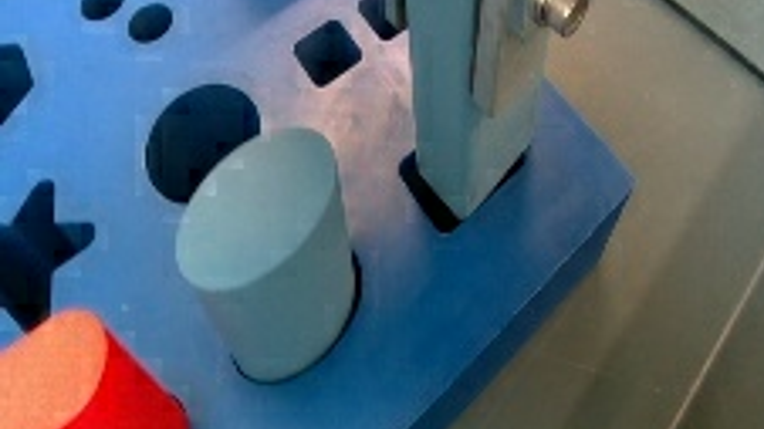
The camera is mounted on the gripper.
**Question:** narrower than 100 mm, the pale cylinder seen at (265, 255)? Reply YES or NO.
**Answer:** YES

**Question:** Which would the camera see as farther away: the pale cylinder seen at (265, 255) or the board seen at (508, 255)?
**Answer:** board

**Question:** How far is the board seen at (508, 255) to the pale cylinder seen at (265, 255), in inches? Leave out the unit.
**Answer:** 3.5

